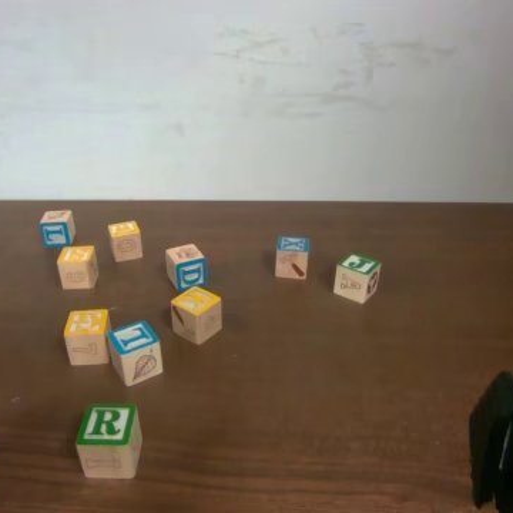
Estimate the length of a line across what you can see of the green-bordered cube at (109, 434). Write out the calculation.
Real span ≈ 4.2 cm
Endpoints: (109, 403), (109, 478)
Span in the image = 478 - 403 = 75 px
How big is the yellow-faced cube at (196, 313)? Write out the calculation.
Real span ≈ 4.7 cm
Endpoints: (196, 287), (196, 344)
Span in the image = 344 - 287 = 57 px
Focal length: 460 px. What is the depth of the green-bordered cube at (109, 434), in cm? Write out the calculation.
Distance = focal length · real span / span in the image = 460 · 4.2 / 75 = 25.8 cm
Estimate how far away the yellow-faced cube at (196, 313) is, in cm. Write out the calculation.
Distance = focal length · real span / span in the image = 460 · 4.7 / 57 = 37.9 cm
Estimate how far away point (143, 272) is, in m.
0.475
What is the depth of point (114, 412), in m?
0.275
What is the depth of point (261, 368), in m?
0.350
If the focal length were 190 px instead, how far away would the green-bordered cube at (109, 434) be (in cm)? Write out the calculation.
Distance = focal length · real span / span in the image = 190 · 4.2 / 75 = 10.6 cm
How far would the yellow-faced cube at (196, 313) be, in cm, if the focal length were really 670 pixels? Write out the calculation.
Distance = focal length · real span / span in the image = 670 · 4.7 / 57 = 55.2 cm
